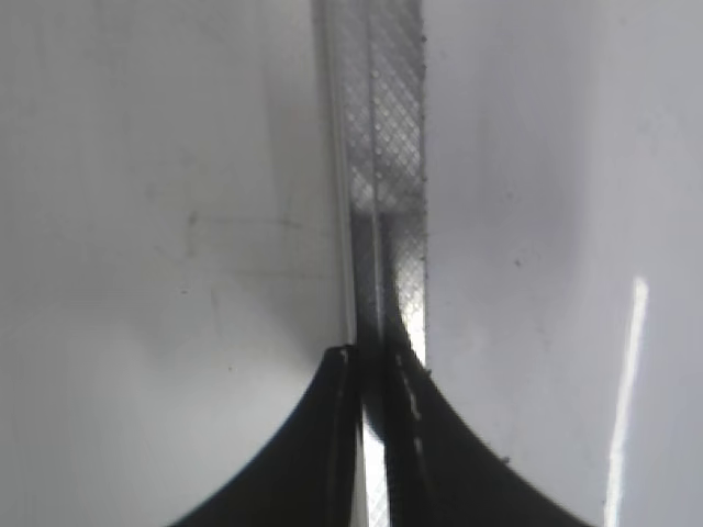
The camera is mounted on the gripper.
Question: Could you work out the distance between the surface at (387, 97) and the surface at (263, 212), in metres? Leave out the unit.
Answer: 0.034

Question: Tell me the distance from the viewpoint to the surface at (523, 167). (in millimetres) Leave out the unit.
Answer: 116

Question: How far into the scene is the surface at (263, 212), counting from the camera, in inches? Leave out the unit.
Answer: 4.4

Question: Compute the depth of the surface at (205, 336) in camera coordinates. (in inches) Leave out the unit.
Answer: 4.7

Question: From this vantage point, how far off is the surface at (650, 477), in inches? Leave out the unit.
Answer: 5.8

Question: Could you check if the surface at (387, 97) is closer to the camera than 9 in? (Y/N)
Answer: Y

